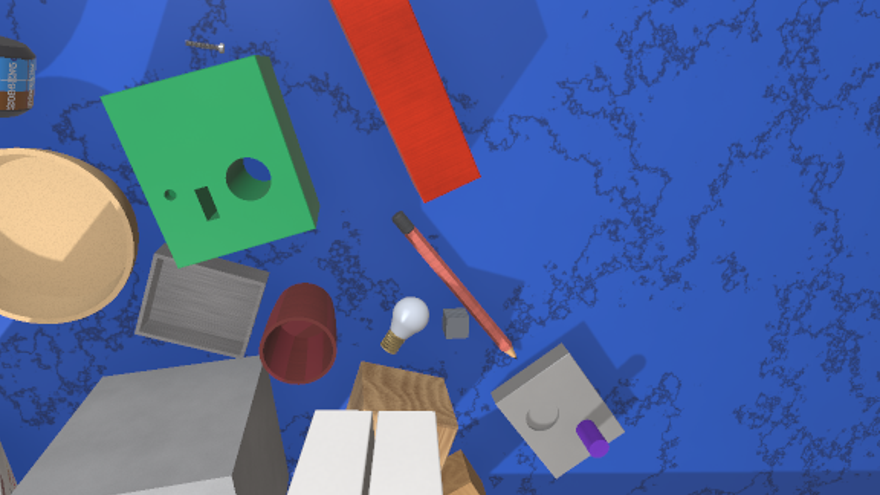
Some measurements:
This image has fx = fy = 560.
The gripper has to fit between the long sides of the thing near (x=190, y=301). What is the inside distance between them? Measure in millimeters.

~52 mm.

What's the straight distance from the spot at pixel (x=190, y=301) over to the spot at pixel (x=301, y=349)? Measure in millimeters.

~81 mm.

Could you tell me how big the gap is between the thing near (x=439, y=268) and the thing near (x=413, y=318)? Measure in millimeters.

~20 mm.

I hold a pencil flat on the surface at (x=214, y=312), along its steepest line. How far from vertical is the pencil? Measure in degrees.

~90 degrees.

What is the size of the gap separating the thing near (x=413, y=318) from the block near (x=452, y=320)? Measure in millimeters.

~12 mm.

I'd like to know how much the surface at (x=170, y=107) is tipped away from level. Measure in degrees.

~0 degrees.

